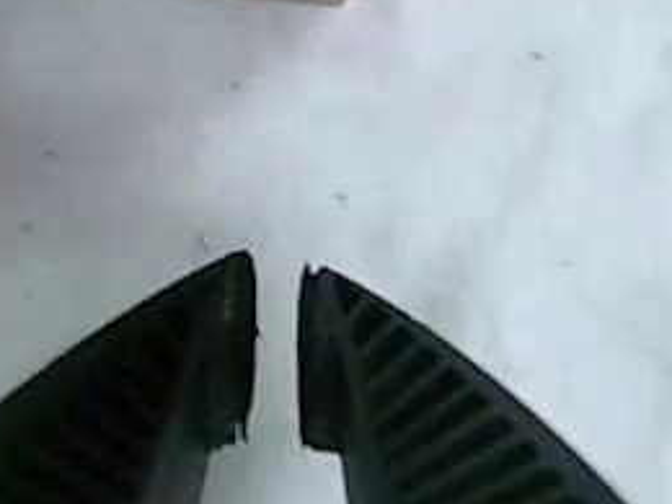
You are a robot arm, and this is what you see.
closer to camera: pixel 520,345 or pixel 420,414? Pixel 420,414.
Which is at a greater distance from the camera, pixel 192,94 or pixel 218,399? Pixel 192,94.
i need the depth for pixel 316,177 About 16.4 centimeters.
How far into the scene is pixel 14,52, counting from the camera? About 16.3 centimeters.
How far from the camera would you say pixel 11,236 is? About 16.3 centimeters.
